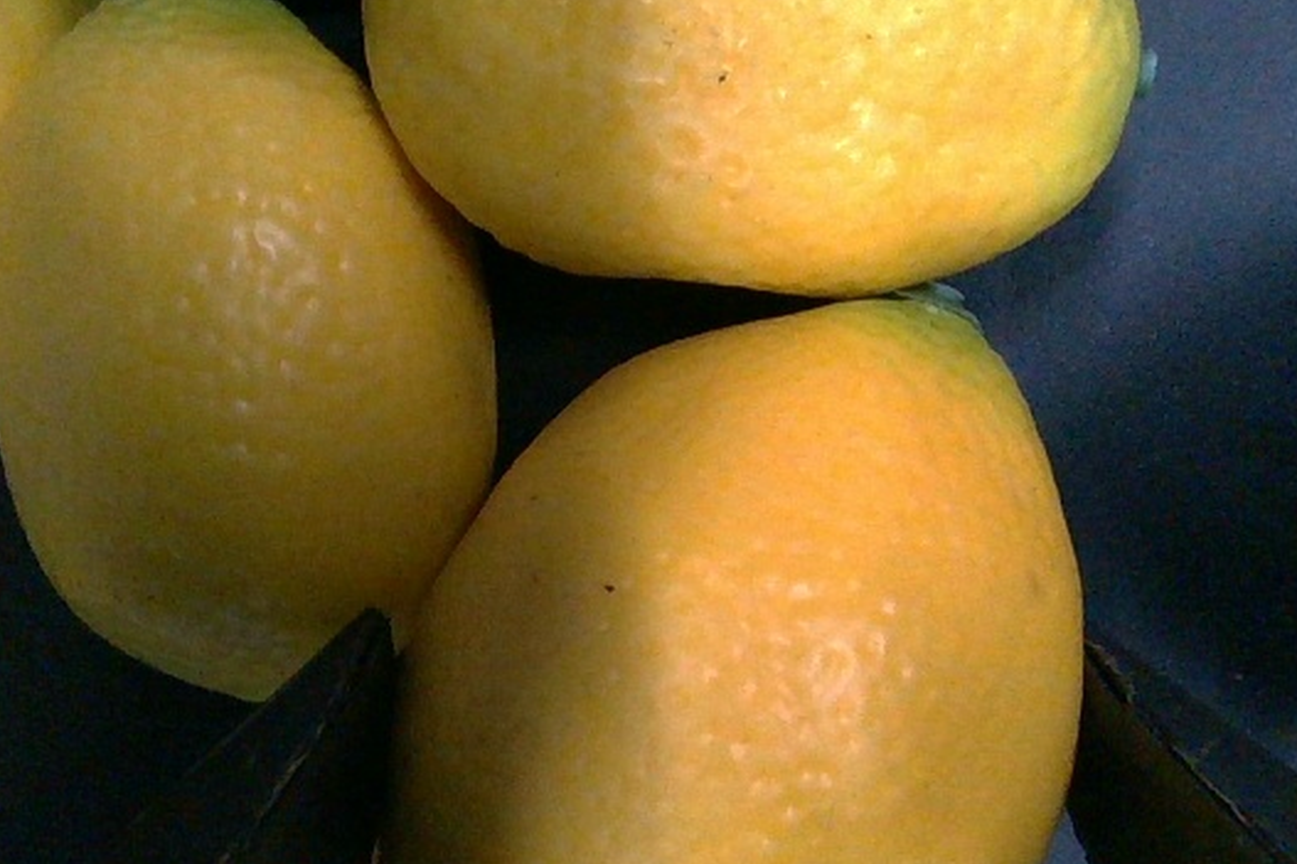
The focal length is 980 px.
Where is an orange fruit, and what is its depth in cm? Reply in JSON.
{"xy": [734, 737], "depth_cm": 7.0}
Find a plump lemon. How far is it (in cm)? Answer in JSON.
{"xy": [823, 62], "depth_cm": 8.0}
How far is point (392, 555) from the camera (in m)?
0.102
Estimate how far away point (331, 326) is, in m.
0.094
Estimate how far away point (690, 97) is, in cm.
8.1
